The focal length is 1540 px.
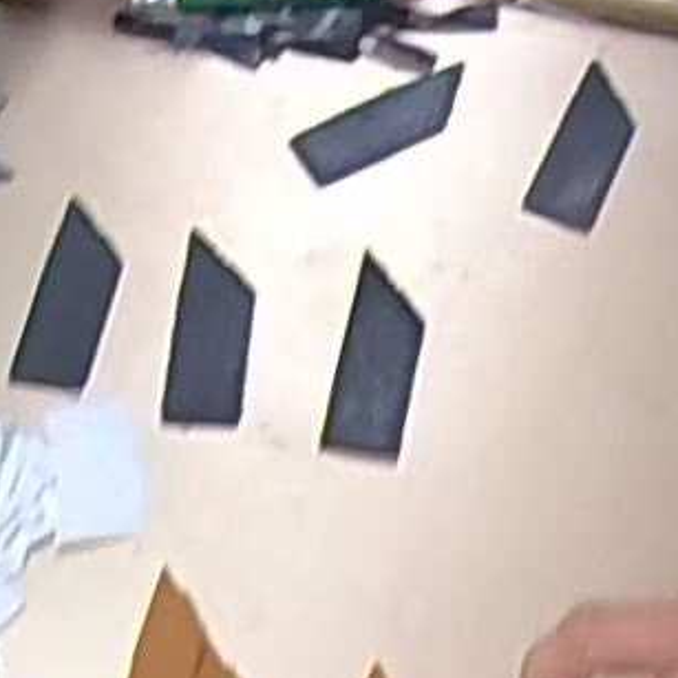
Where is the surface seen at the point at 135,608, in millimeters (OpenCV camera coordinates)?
(-52, 69, 410)

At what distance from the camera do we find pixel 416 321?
0.45 metres

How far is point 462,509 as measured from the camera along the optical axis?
1.361 ft

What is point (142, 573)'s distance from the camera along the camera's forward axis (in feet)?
1.36

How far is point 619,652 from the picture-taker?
1.079 feet

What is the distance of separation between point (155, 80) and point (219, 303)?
0.09 metres

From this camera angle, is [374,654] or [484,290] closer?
[374,654]

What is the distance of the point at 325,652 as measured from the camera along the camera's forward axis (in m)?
0.40

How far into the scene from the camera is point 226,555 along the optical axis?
414 millimetres

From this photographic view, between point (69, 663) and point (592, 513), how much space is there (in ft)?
0.46

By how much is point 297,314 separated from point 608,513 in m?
0.11

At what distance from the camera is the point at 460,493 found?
0.42 metres

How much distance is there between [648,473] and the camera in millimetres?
418

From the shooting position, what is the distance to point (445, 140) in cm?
48.6

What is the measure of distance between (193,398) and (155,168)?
84 millimetres

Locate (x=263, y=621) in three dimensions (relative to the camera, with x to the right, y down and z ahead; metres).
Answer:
(-0.019, 0.072, 0.404)

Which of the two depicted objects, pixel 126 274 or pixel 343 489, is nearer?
pixel 343 489

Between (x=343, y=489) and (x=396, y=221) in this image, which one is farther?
(x=396, y=221)

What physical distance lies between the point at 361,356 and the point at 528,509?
6.8 centimetres

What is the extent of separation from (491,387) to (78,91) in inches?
6.83

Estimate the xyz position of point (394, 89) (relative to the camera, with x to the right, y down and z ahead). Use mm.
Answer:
(18, -81, 496)
